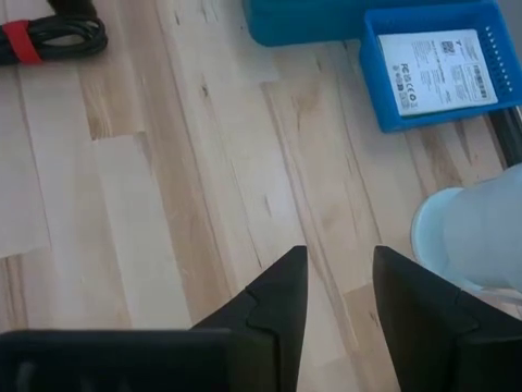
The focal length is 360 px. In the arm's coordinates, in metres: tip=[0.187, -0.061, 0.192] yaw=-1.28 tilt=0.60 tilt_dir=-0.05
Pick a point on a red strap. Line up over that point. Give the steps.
Red strap: pixel (15, 28)
Going straight down, the gripper lands at: (265, 266)
Offset right in the picture ≈ -0.208 m
Offset up in the picture ≈ 0.183 m
Picture right, in the arm's axes = (cos(yaw), sin(yaw)) = (cos(-1.28), sin(-1.28)) = (0.287, -0.958)
Picture up, in the arm's axes = (-sin(yaw), cos(yaw)) = (0.958, 0.287)
Move = offset right × picture right + offset up × picture up = -0.208 × (0.287, -0.958) + 0.183 × (0.958, 0.287) = (0.116, 0.252) m
Target = tip + move = (0.187, -0.061) + (0.116, 0.252) = (0.303, 0.191) m
Length of the move = √(0.116² + 0.252²) = 0.277 m
Lined up to begin with (within 0.02 m)? 0.277 ≥ 0.02, so no
